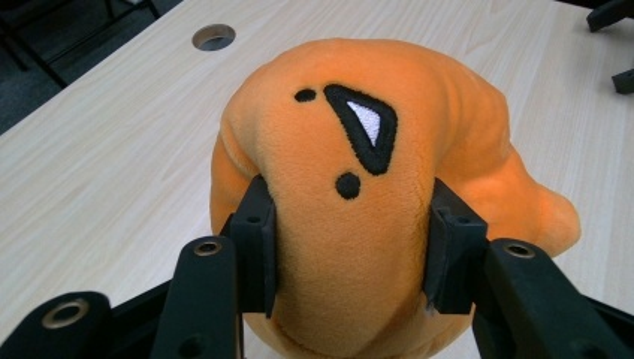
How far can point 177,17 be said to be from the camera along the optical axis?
0.40 m

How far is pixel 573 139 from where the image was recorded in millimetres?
281

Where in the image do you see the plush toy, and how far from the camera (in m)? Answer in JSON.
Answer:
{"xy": [358, 141], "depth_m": 0.080}

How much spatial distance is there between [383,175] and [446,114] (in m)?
0.03

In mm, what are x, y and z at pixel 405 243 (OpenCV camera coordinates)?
(22, 16, 80)

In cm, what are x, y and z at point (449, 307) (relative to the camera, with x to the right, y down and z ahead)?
(3.1, 3.0, 7.5)

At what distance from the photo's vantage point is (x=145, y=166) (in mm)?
282

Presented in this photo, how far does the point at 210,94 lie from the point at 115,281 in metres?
0.19

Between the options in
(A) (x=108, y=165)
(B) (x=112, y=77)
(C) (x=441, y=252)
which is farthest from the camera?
(B) (x=112, y=77)

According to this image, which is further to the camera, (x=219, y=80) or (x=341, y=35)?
(x=341, y=35)

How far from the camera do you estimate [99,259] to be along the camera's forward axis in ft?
0.79

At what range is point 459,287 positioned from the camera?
0.244 ft

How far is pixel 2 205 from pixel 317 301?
0.32 metres

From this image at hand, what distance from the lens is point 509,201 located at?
10.9 cm

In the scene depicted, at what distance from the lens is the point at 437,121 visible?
0.283ft

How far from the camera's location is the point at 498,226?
0.348ft

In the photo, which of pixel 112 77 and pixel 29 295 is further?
pixel 112 77
